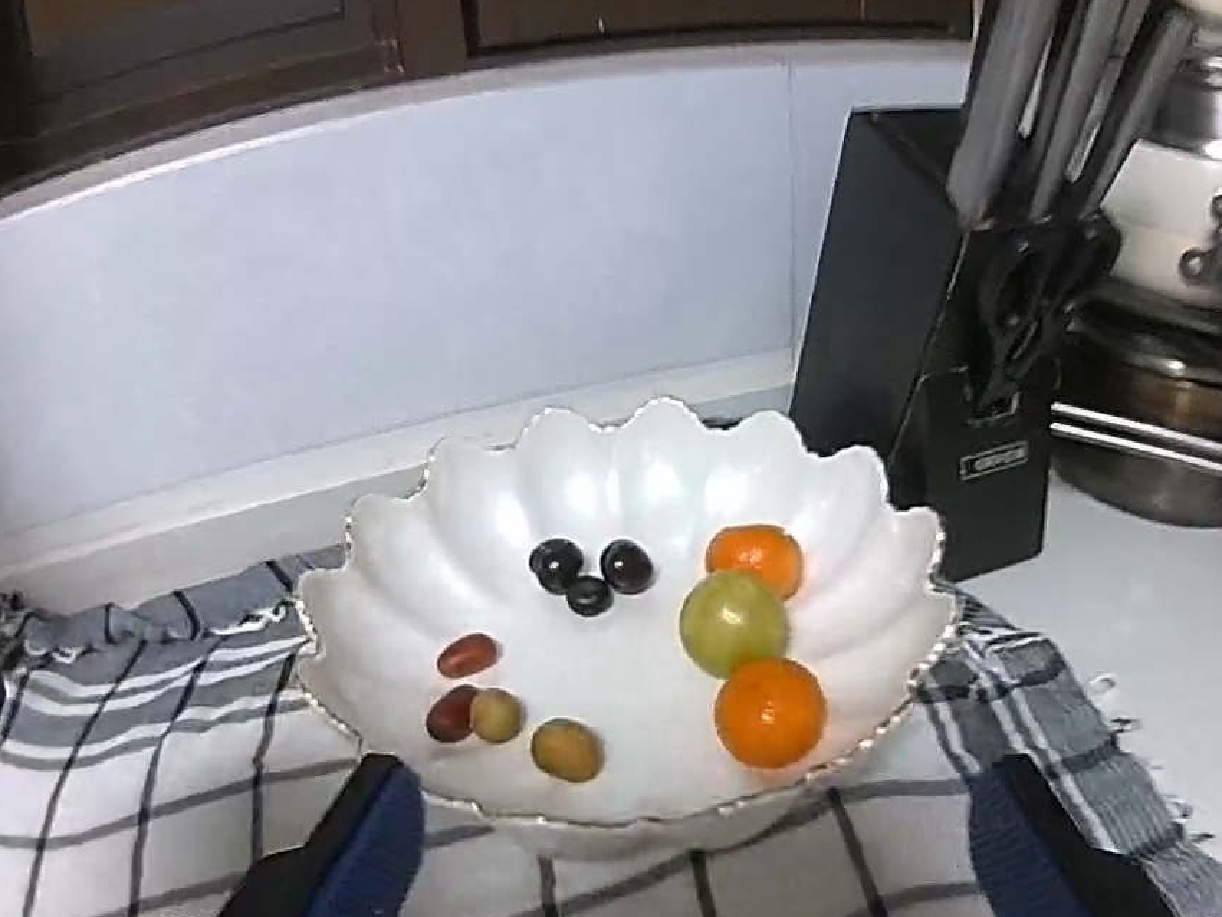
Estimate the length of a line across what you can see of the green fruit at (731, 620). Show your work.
True size ≈ 4.7 cm
Edge pixels: (680, 636), (784, 605)
Apparent size = √((784 - 680)² + (636 - 605)²) = 109 px
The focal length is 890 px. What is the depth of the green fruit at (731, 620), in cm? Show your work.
Distance = focal length · true size / apparent size = 890 · 4.7 / 109 = 38.4 cm
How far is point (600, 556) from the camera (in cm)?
47.2
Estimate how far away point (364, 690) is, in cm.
35.6
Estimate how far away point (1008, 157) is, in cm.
31.2
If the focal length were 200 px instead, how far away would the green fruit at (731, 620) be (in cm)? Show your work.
Distance = focal length · true size / apparent size = 200 · 4.7 / 109 = 8.6 cm
